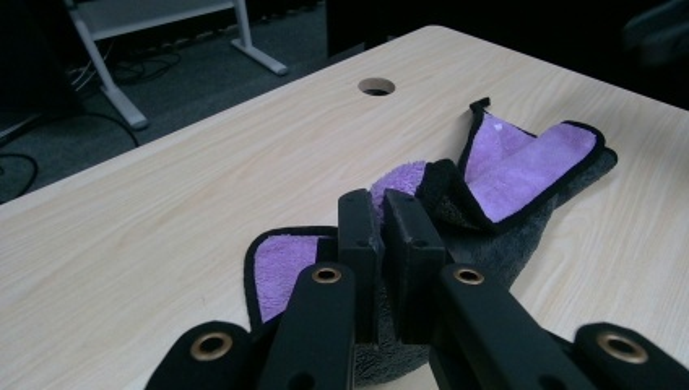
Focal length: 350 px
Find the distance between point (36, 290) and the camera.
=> 25.5 cm.
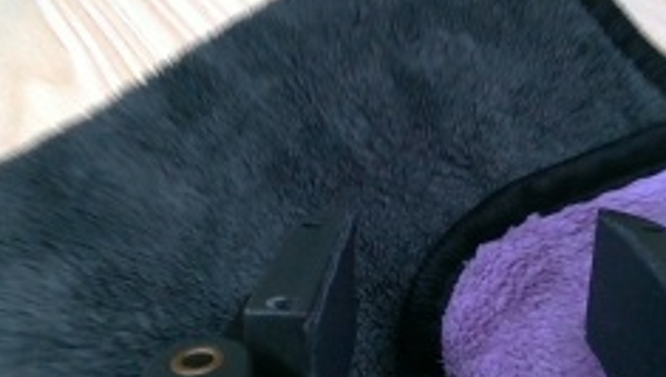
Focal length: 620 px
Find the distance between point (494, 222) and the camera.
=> 11.2 cm.
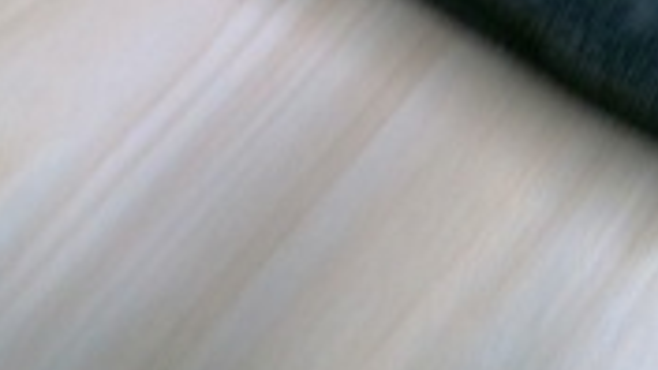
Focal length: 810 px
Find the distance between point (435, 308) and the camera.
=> 14.8 cm.
